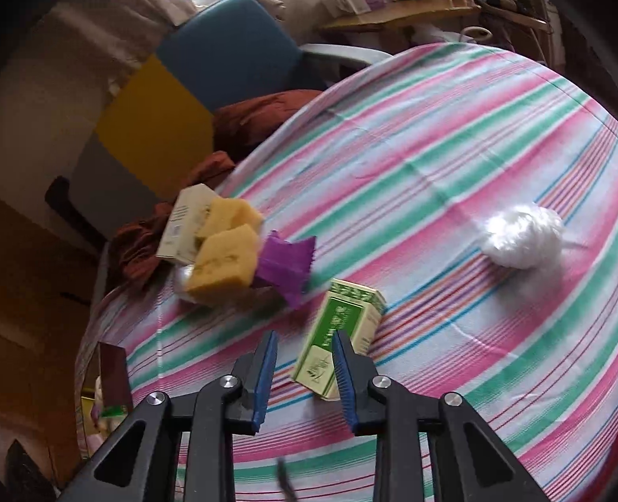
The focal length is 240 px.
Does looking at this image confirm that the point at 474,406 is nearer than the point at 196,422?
No

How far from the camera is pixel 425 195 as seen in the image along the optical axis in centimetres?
18.3

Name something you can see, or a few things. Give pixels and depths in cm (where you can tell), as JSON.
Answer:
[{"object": "purple pack", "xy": [286, 268], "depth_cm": 18.7}, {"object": "white carton", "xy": [187, 228], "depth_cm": 25.2}, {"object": "green box", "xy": [340, 315], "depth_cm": 14.0}, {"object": "white plastic ball", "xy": [521, 242]}]

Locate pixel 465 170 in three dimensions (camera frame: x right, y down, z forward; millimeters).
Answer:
(137, -74, 172)

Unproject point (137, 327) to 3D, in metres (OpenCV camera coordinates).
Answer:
(-0.286, 0.121, 0.314)

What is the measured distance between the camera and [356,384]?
0.075 metres

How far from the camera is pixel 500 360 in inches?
4.02

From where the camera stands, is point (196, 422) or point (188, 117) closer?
point (196, 422)

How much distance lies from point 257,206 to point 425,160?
192 millimetres

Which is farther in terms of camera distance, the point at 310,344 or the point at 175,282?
the point at 175,282

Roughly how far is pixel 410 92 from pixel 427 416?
13.51 inches

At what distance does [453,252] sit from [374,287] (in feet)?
0.213

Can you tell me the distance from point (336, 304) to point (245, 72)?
2.687 ft

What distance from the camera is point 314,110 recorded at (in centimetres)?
30.2

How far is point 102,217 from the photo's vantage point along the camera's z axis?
78.9 cm

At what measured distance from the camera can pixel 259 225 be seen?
0.260m

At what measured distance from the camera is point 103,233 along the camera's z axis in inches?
32.80

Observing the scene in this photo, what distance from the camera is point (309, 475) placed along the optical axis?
118mm
